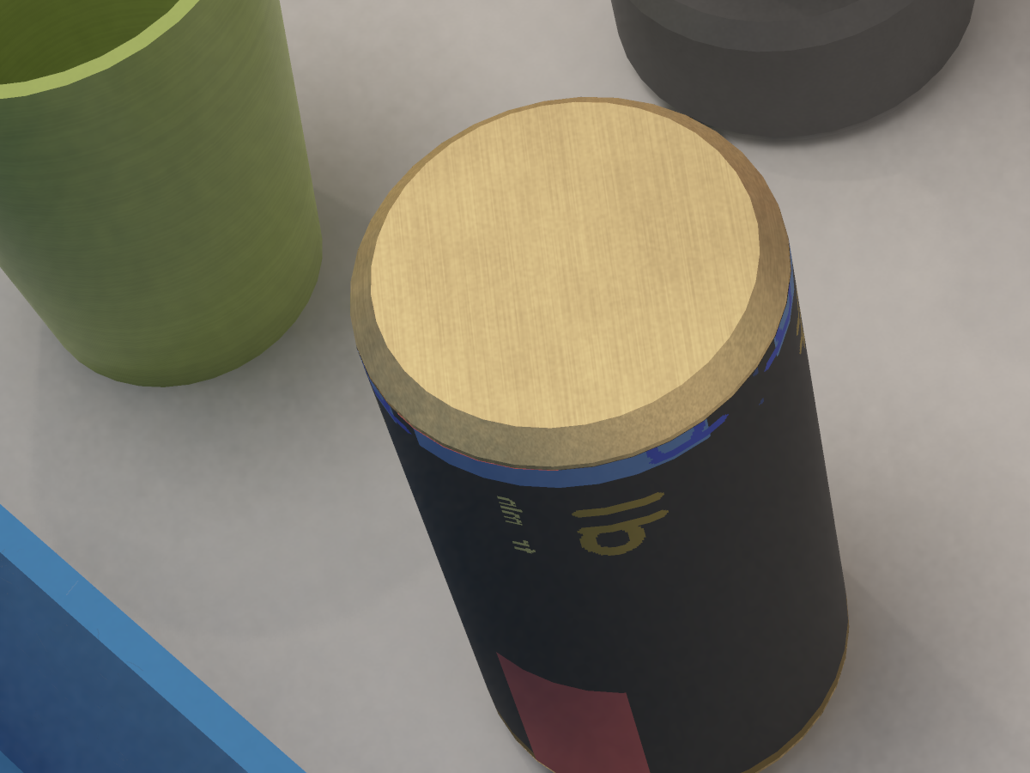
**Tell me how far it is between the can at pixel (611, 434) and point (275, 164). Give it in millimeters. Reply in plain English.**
The real-world distance between the can at pixel (611, 434) and point (275, 164) is approximately 148mm.

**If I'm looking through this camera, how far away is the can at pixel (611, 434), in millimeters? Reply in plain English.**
The camera is separated from the can at pixel (611, 434) by 443mm.

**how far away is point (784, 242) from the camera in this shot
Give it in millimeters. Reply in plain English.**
The distance from the camera to point (784, 242) comes out to 458mm.

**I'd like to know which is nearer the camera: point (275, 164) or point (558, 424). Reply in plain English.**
Comparing point (275, 164) and point (558, 424), the smaller distance from the camera belongs to point (558, 424).

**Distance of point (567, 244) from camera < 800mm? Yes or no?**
Yes.

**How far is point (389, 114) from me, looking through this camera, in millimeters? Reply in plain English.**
The distance between the lens and point (389, 114) is 635mm.

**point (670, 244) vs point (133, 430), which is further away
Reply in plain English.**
When point (670, 244) and point (133, 430) are compared by camera distance, the farther is point (133, 430).

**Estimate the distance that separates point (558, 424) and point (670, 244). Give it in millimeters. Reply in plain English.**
The distance of point (558, 424) from point (670, 244) is about 34mm.

